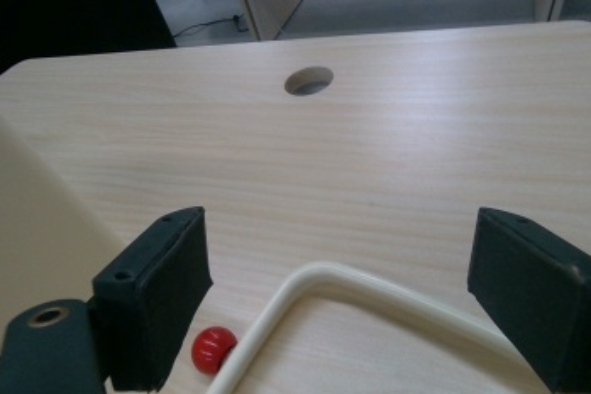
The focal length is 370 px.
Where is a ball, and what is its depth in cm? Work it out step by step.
Position in the image: (212, 349)
Opposite edges: (197, 367), (223, 328)
Size in pixels = √((223 - 197)² + (367 - 328)²) = 47 px
Physical size ≈ 2.4 cm
Distance from the camera = focal length · physical size / size in pixels = 370 · 2.4 / 47 = 18.9 cm
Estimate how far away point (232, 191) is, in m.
0.291
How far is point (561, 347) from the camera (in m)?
0.070
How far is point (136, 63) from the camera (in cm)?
49.0
